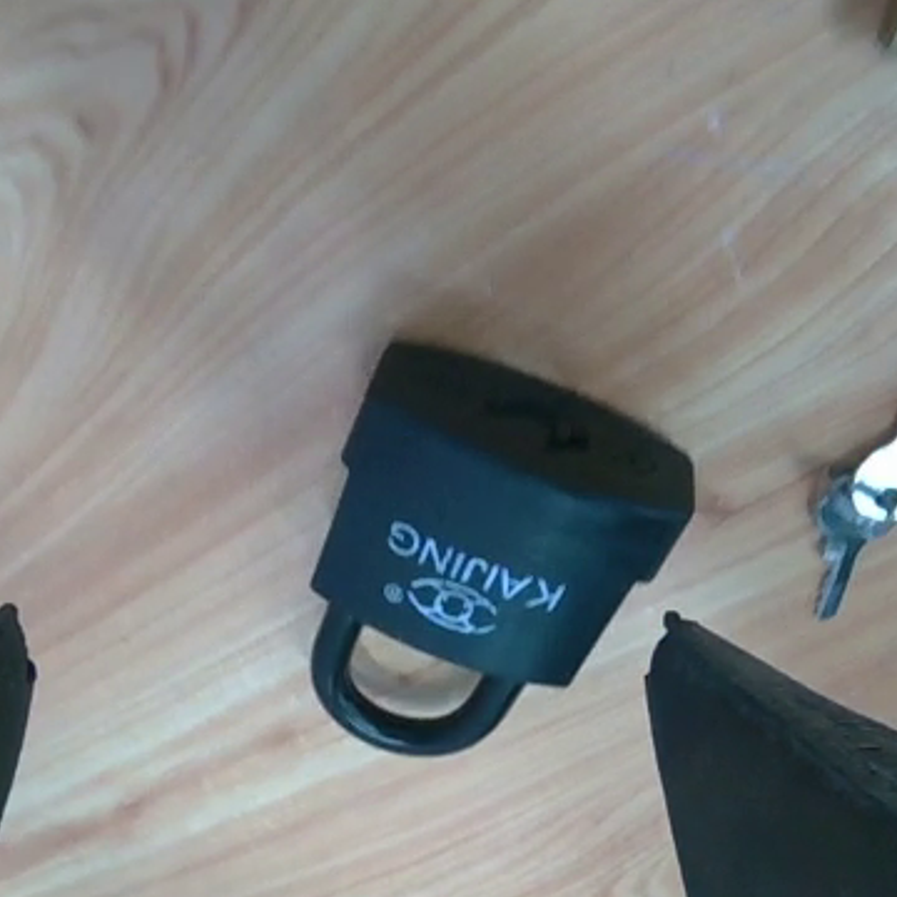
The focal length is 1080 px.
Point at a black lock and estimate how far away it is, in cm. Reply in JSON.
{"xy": [517, 507], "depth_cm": 17.4}
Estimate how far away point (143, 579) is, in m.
0.24
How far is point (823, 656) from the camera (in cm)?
21.0
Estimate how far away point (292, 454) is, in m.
0.21
